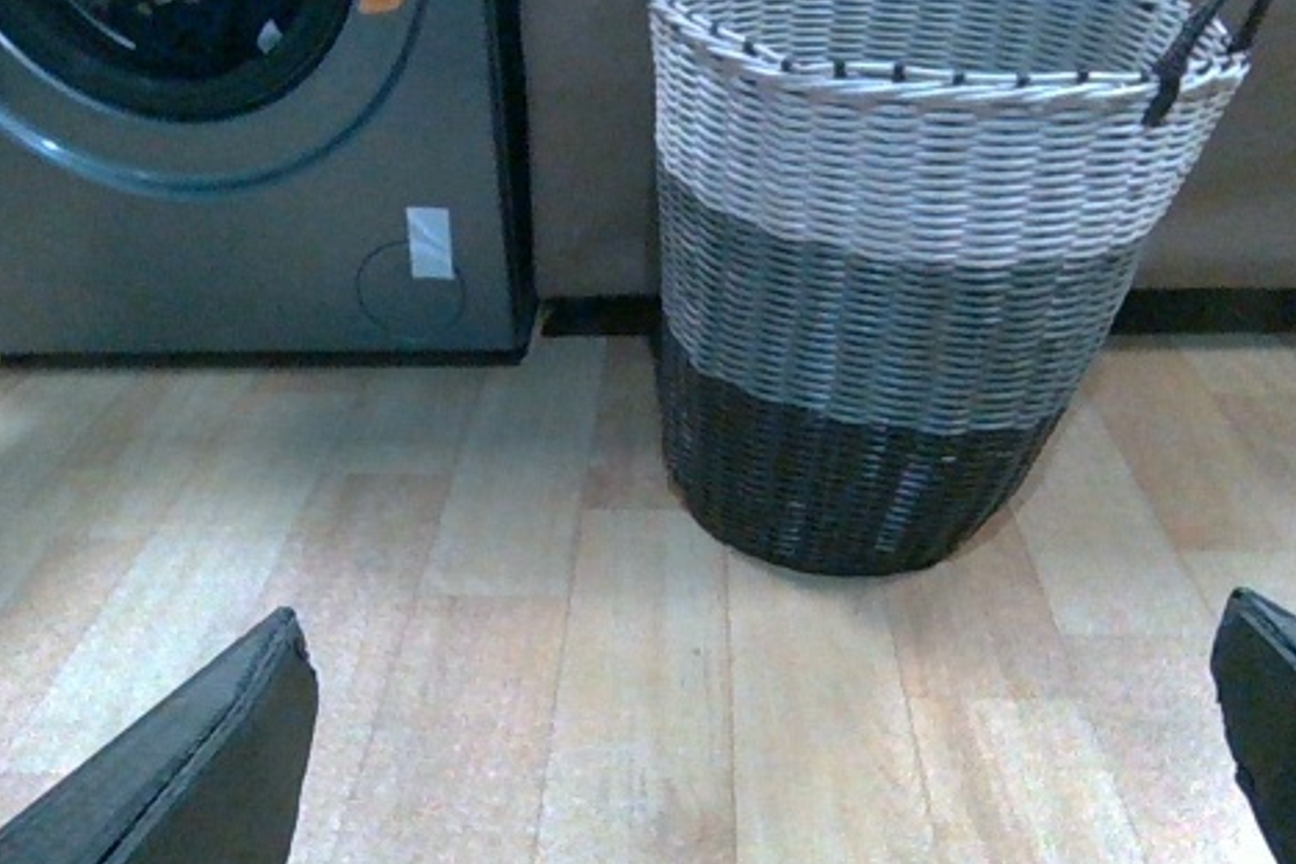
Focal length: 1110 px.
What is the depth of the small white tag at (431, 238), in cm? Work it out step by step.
Actual size ≈ 7.0 cm
Endpoints: (429, 210), (434, 279)
Size in pixels = √((434 − 429)² + (279 − 210)²) = 69 px
Distance from the camera = focal length × actual size / size in pixels = 1110 × 7.0 / 69 = 112.6 cm
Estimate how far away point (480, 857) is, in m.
0.677
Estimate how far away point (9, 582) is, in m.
0.900
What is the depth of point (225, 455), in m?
1.043
